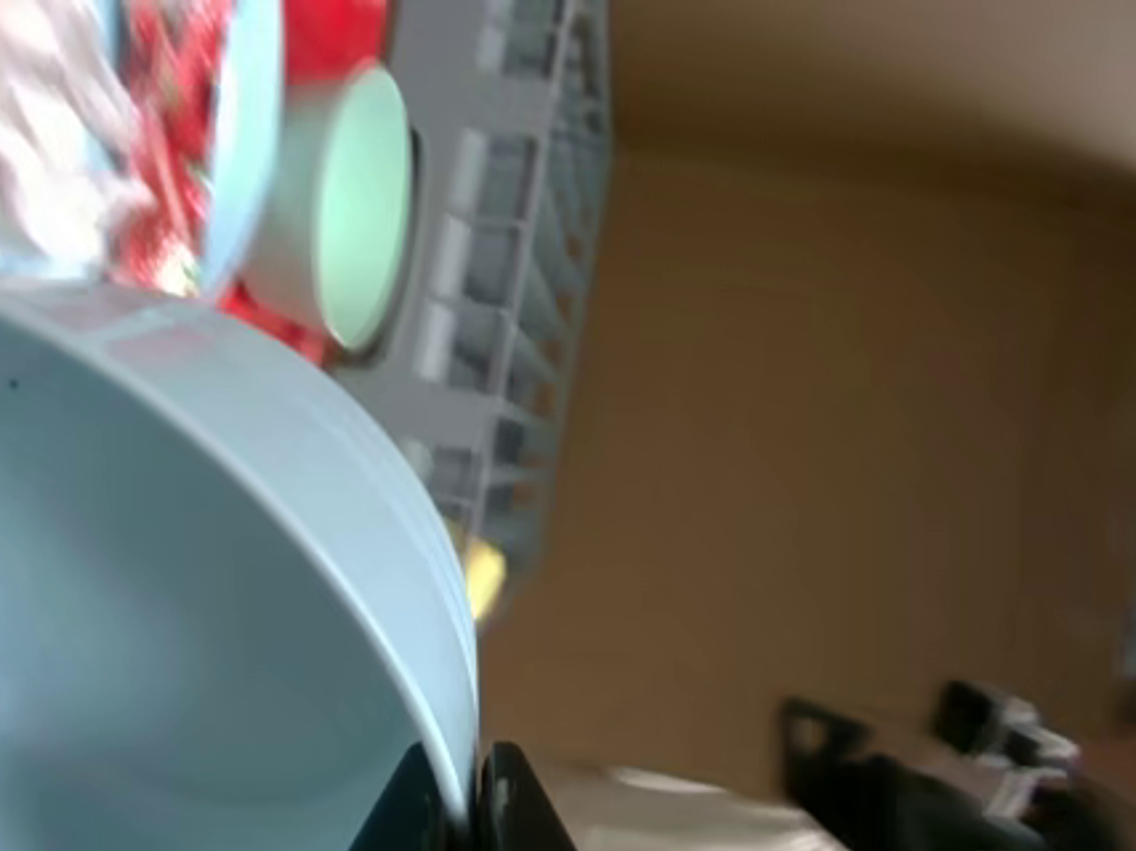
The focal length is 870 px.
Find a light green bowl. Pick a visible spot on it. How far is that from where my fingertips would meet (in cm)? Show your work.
Where the fingertips would meet: at (462, 787), depth ≈ 9.5 cm
Light green bowl: at (360, 171), depth ≈ 42.3 cm
Forward = object depth - fingertip depth = 42.3 - 9.5 = 32.8 cm
Right of the fingertips ≈ -5.4 cm
Down from the fingertips ≈ -18.6 cm
Straight-line distance = √(forward² + right² + down²) = √(32.8² + (-5.4)² + (-18.6)²) = 38.1 cm
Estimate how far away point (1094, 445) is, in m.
1.00
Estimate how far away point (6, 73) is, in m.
0.19
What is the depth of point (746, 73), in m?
0.83
